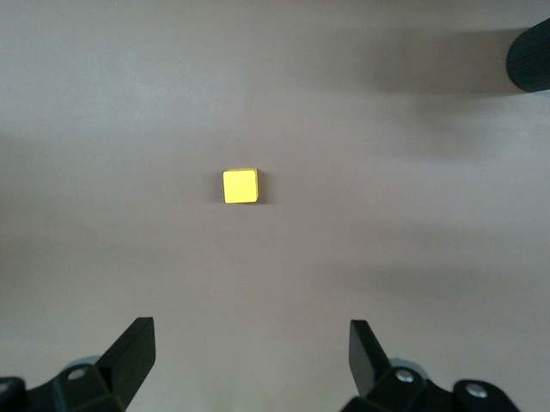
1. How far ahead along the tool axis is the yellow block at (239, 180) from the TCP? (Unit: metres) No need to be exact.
I'd say 0.36 metres.
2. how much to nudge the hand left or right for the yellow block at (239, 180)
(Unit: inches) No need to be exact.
Best guess: 2 inches left.
